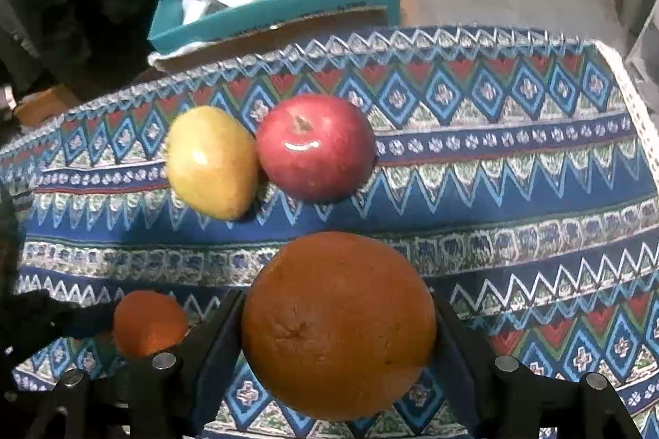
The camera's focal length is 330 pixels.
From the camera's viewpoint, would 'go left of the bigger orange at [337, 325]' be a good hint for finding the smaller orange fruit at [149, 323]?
Yes
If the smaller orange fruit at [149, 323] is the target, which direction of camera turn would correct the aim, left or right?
Left
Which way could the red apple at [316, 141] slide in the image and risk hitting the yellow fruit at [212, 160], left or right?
Left
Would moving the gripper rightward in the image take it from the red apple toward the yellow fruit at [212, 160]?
No
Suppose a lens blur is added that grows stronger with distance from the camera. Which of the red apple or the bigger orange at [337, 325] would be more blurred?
The red apple
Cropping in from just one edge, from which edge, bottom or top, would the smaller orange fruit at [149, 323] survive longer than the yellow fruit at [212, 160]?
Top
